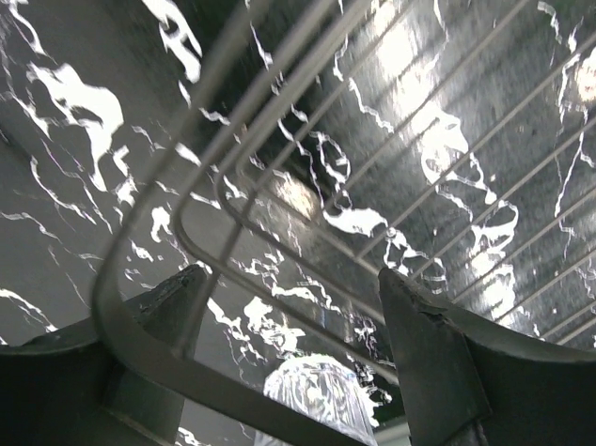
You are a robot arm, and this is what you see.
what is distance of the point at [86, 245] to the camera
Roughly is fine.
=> About 8 inches
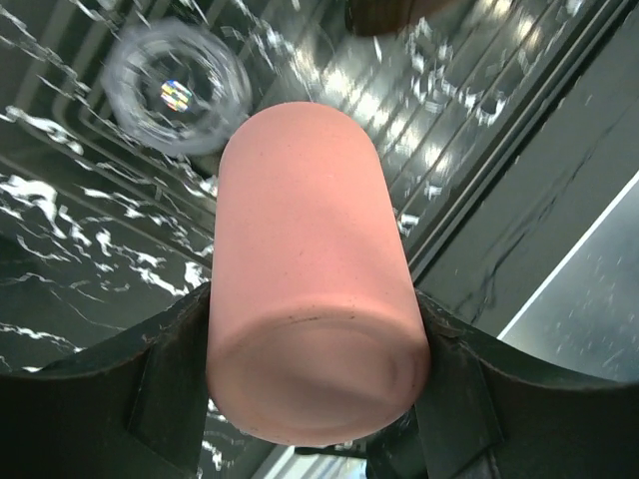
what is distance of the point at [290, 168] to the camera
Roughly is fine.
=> About 5 inches
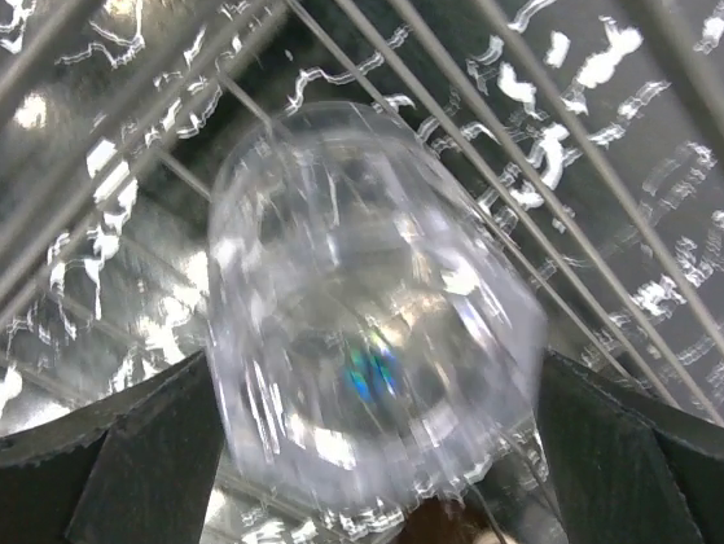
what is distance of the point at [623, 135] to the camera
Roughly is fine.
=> About 8 inches
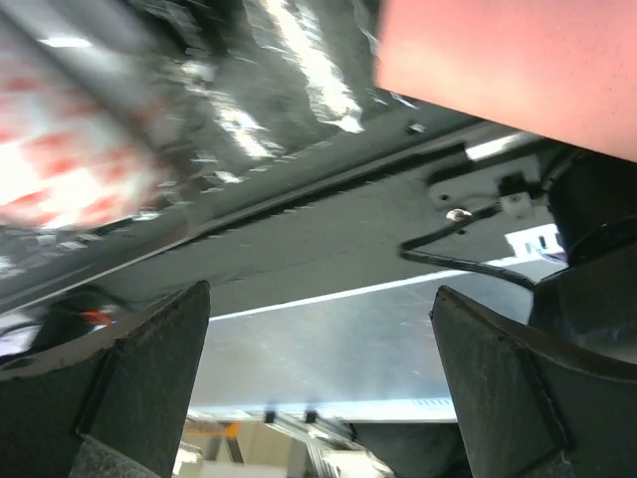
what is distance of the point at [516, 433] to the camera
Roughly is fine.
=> About 3 inches
